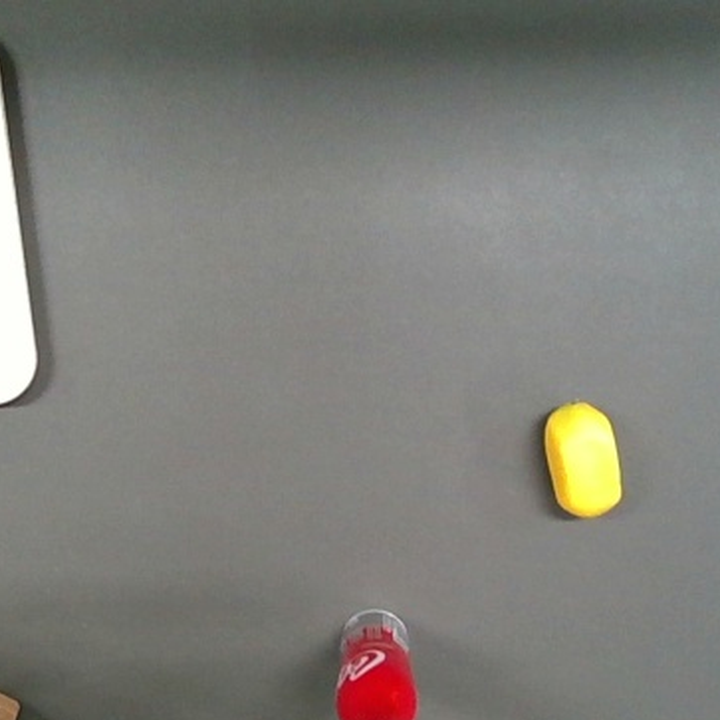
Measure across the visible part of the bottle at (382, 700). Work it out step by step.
Physical span ≈ 5.1 cm
Opposite edges: (336, 700), (415, 700)
Apparent span = 415 - 336 = 79 px
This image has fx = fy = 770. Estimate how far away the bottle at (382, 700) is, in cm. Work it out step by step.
Depth = focal length · physical span / apparent span = 770 · 5.1 / 79 = 49.7 cm
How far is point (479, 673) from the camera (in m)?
0.603
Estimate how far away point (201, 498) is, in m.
0.584
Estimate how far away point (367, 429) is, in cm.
57.4
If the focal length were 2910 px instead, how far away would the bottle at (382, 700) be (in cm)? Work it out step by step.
Depth = focal length · physical span / apparent span = 2910 · 5.1 / 79 = 187.9 cm
